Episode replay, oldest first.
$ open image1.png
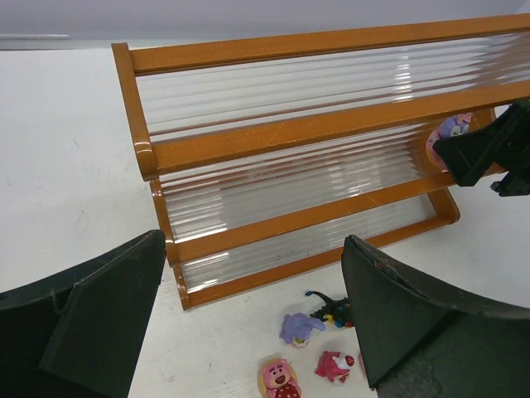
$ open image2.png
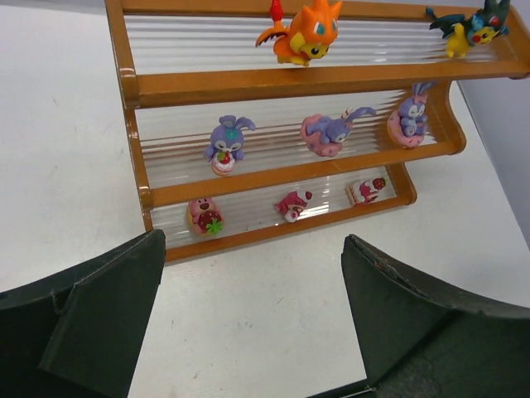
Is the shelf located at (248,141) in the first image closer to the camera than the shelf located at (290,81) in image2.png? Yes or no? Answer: yes
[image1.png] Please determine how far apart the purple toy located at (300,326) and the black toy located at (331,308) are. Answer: 0.069 m
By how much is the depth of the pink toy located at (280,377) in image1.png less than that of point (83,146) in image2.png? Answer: 0.079 m
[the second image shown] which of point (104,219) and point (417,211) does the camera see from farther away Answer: point (417,211)
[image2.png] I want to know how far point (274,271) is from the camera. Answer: 0.524 m
